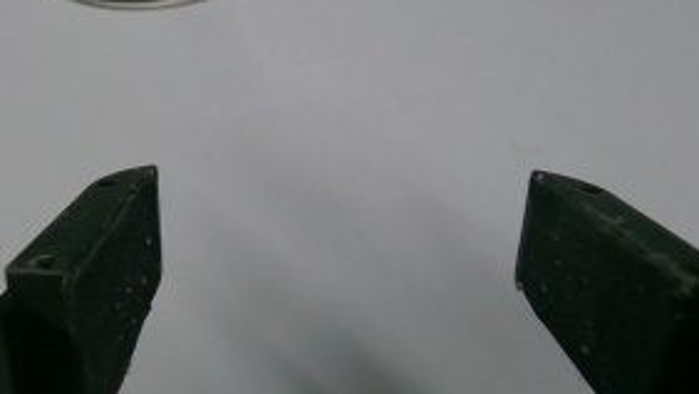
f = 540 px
Quick one: the spot at column 648, row 140 nearer the lens than the spot at column 311, row 375?
Nope
Compute the depth difference, the spot at column 214, row 13 minus the spot at column 8, row 214. [cm] Reply in plain English.
Looks like 6 cm.
Depth of the spot at column 462, row 75 from the viewer, in cm? Reply in plain English.
About 21 cm from the camera.
What's the camera depth reading for the spot at column 437, row 75, in cm? Reply in plain English.
21 cm, roughly.
How far from the camera would you say the spot at column 370, row 21 is, in cm? Reply in plain English.
Roughly 23 cm from the viewpoint.
How far are the spot at column 648, row 140 and the spot at column 462, row 75 from each other, in cm? Reply in plain English.
About 7 cm.
